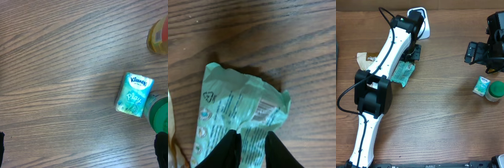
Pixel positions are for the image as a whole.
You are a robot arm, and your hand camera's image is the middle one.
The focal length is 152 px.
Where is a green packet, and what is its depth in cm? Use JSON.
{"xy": [237, 105], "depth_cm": 12.5}
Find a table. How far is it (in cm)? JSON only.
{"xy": [325, 55], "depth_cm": 12.8}
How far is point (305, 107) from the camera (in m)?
0.149
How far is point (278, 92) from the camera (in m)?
0.141
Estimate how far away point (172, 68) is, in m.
0.142
